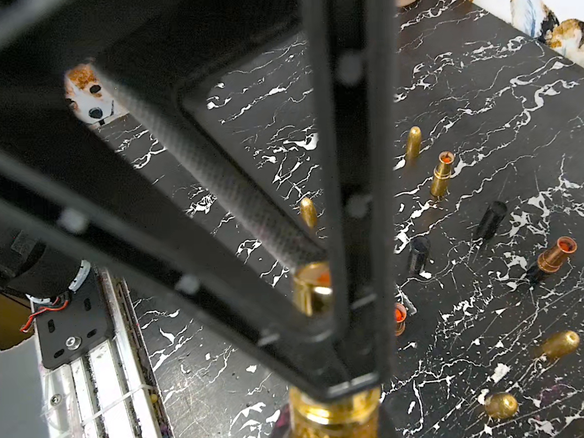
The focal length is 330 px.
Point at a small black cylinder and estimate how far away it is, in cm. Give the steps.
Position in the image: (497, 211)
Opposite edges: (482, 238), (502, 202)
Size in pixels = sqrt((502 - 482)^2 + (238 - 202)^2) = 41 px
Physical size ≈ 4.5 cm
Distance = focal length * physical size / size in pixels = 330 * 4.5 / 41 = 36.2 cm
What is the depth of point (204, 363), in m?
0.344
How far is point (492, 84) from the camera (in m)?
0.510
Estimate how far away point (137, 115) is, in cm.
6.9
